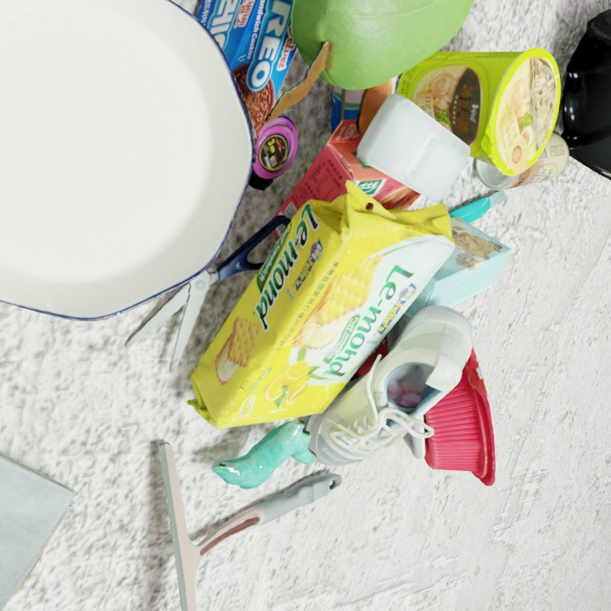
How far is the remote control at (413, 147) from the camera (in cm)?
61.7
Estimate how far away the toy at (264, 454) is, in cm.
72.6
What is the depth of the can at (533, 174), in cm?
89.4
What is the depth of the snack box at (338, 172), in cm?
67.2
